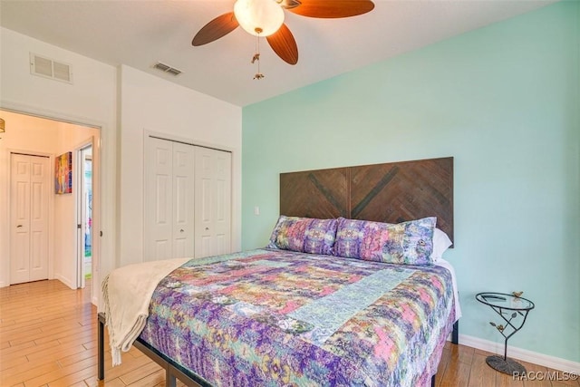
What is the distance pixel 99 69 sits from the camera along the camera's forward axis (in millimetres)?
2881

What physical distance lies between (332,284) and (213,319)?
72cm

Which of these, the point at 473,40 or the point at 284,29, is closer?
the point at 284,29

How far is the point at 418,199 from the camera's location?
257 centimetres

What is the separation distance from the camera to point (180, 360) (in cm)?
132

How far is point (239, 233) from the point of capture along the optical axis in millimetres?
4172

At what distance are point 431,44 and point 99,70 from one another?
11.0 ft

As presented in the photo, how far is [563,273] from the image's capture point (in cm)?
198

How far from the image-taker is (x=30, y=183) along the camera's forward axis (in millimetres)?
4316

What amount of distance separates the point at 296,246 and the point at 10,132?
4729mm

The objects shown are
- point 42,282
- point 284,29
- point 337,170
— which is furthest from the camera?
point 42,282

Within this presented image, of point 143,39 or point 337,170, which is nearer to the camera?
point 143,39

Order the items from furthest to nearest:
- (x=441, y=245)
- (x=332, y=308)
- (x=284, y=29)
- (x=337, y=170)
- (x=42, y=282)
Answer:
1. (x=42, y=282)
2. (x=337, y=170)
3. (x=441, y=245)
4. (x=284, y=29)
5. (x=332, y=308)

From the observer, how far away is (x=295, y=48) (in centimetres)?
209

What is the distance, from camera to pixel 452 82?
245cm

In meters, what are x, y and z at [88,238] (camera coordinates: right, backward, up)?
(-3.53, -4.79, -0.79)

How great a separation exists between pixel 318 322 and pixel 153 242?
270 cm

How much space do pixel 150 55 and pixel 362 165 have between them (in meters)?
2.46

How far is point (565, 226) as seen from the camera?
1.98m

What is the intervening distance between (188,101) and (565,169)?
3785 millimetres

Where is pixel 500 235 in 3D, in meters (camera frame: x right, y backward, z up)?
(1.70, -2.21, -0.34)

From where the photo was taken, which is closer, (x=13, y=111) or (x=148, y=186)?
(x=13, y=111)

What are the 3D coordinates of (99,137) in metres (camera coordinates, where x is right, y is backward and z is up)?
(-2.08, -2.98, 0.61)
